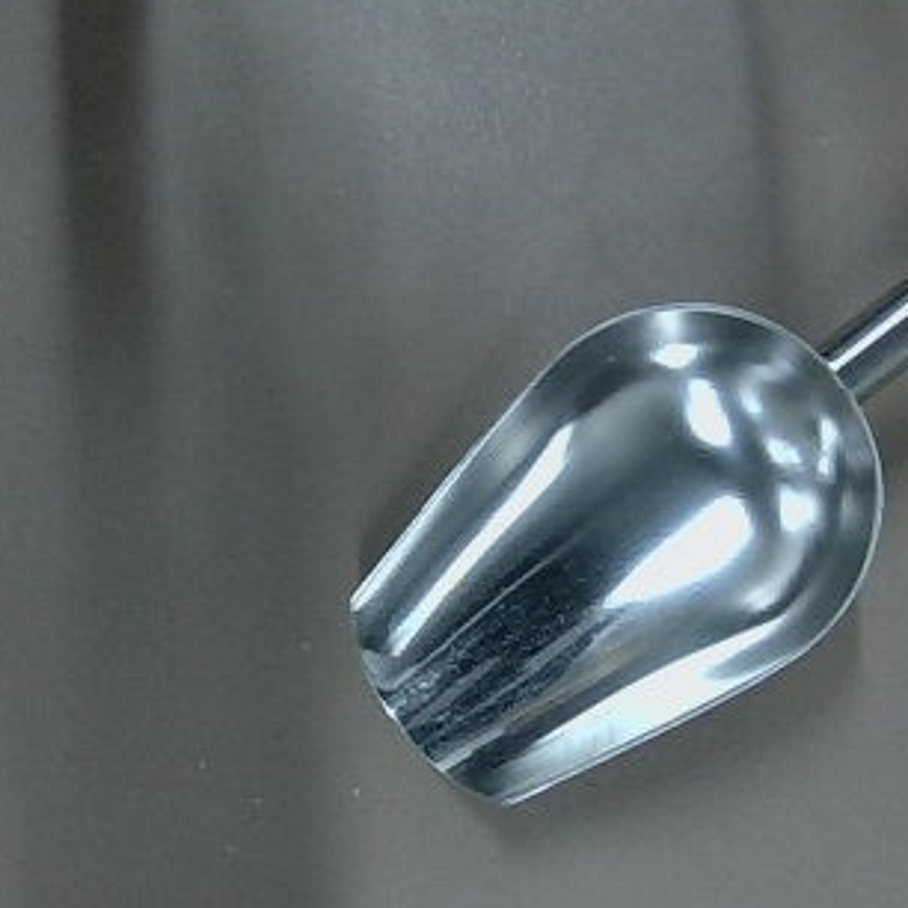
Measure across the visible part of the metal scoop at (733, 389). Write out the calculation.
Actual span ≈ 7.9 cm
Edge pixels: (654, 310), (876, 532)
Span in pixels = √((876 − 654)² + (532 − 310)²) = 314 px
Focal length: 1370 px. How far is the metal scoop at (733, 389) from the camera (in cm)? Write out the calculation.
Distance = focal length × actual span / span in pixels = 1370 × 7.9 / 314 = 34.5 cm
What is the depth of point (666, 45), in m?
0.390
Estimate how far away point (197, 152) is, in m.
0.390
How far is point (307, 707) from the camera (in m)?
0.383
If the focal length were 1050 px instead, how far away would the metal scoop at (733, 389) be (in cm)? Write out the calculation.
Distance = focal length × actual span / span in pixels = 1050 × 7.9 / 314 = 26.4 cm
